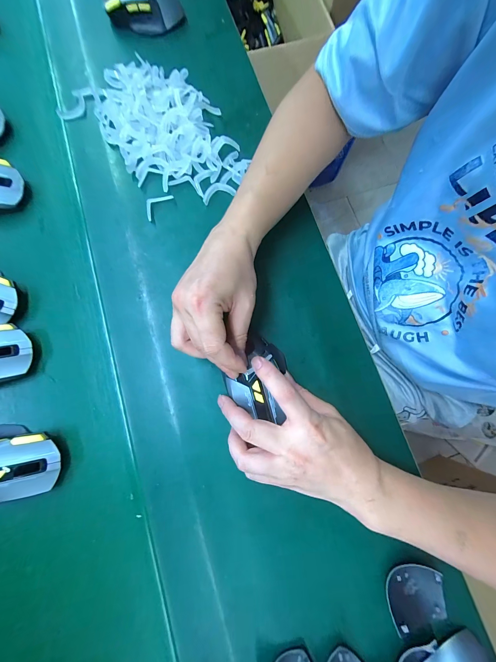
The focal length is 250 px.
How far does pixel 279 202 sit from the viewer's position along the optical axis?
0.29 metres

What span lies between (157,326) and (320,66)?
1.054ft

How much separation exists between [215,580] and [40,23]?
89.0cm

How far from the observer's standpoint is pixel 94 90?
15.09 inches

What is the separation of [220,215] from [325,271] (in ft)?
0.54

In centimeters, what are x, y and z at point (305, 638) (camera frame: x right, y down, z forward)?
(5.8, 31.0, 25.6)

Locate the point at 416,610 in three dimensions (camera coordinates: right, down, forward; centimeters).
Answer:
(17.0, 28.1, 25.5)

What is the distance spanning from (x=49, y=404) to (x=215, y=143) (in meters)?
0.40

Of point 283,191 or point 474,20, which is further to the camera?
point 283,191

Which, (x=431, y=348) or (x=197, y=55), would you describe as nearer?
(x=431, y=348)

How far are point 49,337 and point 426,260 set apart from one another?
1.513 ft

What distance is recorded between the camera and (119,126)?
359 mm

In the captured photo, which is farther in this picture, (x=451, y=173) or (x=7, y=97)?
(x=7, y=97)

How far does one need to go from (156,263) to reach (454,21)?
1.088 ft

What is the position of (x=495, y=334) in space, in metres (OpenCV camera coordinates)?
(0.234, 0.003, 0.239)

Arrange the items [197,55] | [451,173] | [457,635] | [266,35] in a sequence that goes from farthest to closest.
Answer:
[266,35] → [197,55] → [457,635] → [451,173]

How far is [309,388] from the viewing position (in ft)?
0.96

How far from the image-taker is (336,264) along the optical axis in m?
0.46

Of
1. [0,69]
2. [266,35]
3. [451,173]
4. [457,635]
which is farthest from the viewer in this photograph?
[266,35]

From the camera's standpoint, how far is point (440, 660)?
9.61 inches

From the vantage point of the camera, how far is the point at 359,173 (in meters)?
1.09

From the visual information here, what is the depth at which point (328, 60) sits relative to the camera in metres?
0.25

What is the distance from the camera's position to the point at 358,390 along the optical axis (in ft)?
0.96
